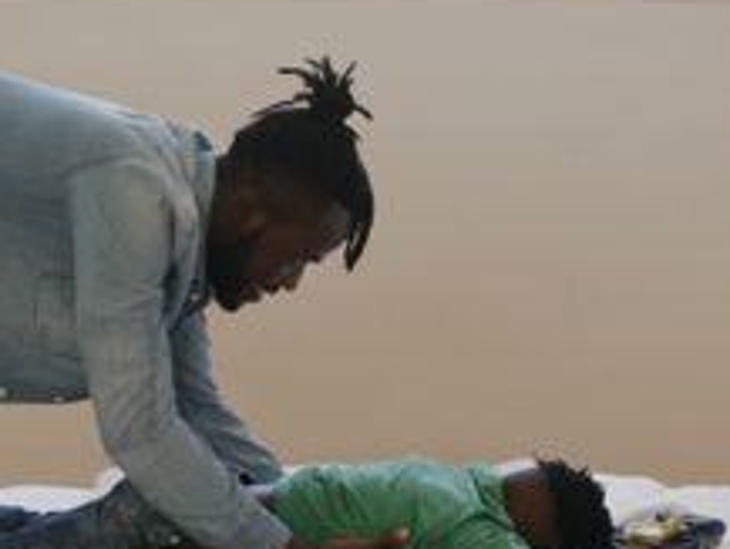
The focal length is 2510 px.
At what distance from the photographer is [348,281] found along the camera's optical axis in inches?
181

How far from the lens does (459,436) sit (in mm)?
4627

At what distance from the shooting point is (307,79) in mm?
2659

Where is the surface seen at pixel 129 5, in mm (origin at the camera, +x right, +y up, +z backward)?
(-424, 485, -4578)

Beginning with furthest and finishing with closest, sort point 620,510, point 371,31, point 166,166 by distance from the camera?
point 371,31
point 620,510
point 166,166

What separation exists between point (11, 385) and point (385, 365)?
1998 millimetres

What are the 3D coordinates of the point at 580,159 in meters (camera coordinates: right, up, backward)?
(0.39, 0.21, -4.59)

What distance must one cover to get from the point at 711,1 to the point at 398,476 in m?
2.01

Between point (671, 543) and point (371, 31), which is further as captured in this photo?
point (371, 31)

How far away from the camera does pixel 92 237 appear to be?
7.98 ft

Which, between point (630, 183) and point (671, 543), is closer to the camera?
point (671, 543)

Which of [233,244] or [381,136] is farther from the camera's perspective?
[381,136]

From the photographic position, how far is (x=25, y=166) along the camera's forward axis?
2554 mm

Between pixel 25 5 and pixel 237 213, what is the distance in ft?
6.72

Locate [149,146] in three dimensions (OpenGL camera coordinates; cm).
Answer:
(-21, 13, -253)

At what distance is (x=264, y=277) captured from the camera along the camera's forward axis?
2.64 m

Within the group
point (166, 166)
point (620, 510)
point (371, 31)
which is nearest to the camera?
point (166, 166)

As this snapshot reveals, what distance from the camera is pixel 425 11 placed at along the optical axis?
15.0 ft

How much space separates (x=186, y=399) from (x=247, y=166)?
0.45 metres

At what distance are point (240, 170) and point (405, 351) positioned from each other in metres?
2.00

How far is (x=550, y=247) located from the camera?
4.60 m

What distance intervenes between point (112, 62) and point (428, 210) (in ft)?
2.07

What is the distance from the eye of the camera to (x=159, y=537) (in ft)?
8.40
